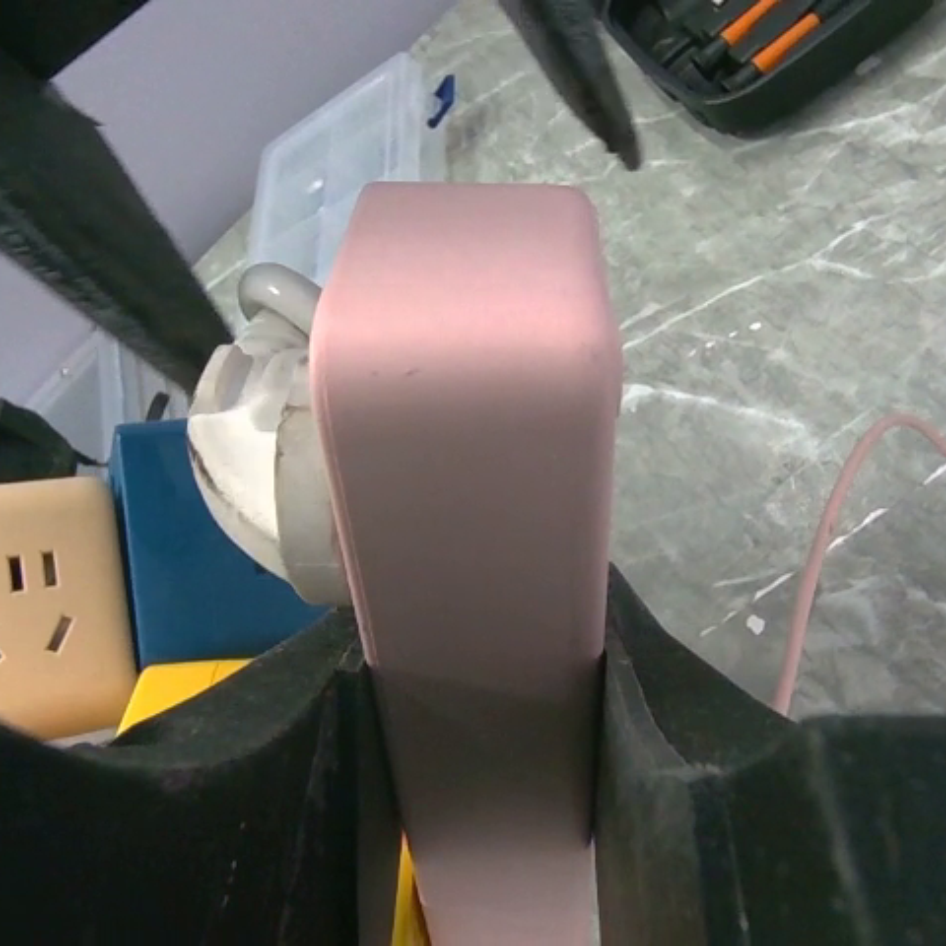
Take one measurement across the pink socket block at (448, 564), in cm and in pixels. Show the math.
True span ≈ 2.6 cm
Edges: (345, 564), (606, 564)
Apparent span = 606 - 345 = 261 px
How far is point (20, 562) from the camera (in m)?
0.182
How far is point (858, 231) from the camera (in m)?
0.353
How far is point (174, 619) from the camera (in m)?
0.190
